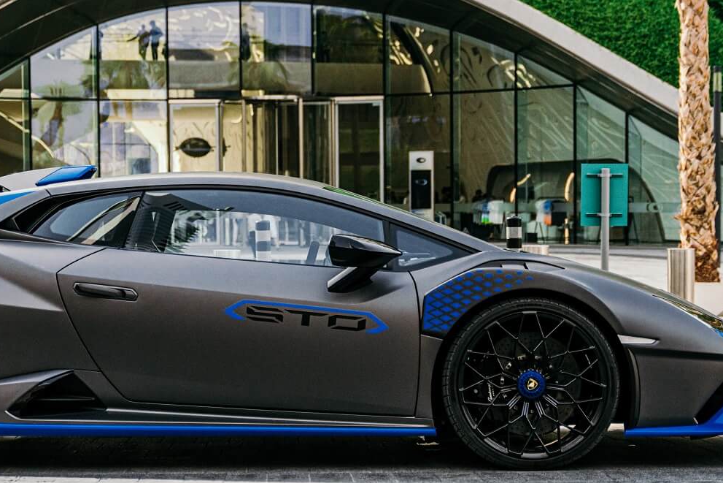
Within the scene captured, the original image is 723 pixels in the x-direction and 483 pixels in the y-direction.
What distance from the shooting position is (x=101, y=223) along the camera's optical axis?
627cm

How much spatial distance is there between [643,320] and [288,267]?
5.43ft

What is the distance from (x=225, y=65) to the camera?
121 ft

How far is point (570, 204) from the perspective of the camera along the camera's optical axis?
36870 mm

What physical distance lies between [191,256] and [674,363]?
2.28 metres

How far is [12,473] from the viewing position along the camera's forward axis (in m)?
6.24

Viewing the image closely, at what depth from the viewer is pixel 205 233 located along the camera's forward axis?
6308 millimetres

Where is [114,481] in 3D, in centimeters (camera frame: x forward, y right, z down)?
(608, -114, 111)

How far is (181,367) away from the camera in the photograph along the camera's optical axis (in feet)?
19.9

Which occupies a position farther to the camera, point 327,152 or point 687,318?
point 327,152

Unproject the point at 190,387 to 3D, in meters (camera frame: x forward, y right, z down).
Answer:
(6.06, -0.78, 0.67)

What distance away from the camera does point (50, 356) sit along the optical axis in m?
6.01

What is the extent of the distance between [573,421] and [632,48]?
3121 cm

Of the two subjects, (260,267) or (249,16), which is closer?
(260,267)

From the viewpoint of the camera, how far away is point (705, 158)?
732 inches

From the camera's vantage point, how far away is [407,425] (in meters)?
6.13

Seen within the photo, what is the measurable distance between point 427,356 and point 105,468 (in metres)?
1.68

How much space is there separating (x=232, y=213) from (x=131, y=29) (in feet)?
104

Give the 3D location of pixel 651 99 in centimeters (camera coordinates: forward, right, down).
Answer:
(3479, 728, -358)

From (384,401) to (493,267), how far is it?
2.64 ft
